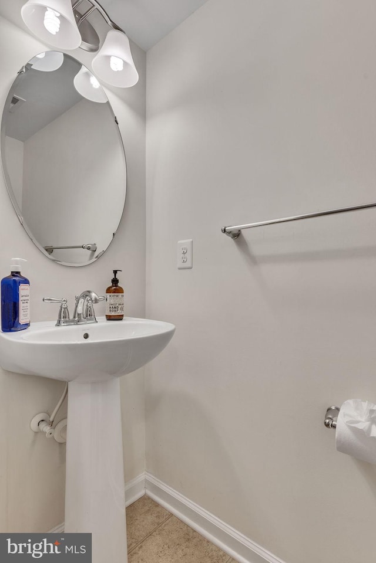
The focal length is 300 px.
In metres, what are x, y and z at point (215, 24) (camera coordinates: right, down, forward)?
(0.11, -1.03, 1.20)

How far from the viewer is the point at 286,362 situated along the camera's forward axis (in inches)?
38.0

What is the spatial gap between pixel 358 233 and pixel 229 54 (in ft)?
2.84

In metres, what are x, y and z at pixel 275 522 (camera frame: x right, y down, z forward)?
(0.28, 0.79, 0.97)

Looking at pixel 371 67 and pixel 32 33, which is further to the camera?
pixel 32 33

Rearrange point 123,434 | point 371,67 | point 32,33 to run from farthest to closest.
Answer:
1. point 123,434
2. point 32,33
3. point 371,67

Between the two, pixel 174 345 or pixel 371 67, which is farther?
pixel 174 345

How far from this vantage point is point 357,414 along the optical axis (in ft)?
2.48

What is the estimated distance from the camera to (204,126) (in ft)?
4.01

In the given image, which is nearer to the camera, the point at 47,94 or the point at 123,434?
the point at 47,94

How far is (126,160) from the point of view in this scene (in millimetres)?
1369

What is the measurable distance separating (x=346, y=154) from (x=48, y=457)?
54.6 inches

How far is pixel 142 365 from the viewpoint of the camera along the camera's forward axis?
0.87 meters

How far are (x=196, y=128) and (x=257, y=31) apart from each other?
38 centimetres

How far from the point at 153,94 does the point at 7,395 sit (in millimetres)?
1427

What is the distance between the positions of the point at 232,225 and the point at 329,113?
450 millimetres

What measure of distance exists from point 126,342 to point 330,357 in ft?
1.94

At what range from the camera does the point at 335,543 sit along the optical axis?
0.85 metres

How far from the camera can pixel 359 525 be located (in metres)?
0.81

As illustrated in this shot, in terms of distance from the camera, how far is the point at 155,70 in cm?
145

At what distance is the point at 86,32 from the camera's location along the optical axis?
117 centimetres

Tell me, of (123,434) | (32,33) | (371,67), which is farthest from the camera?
(123,434)

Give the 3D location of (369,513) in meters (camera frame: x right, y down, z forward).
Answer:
(0.49, 0.62, 0.80)
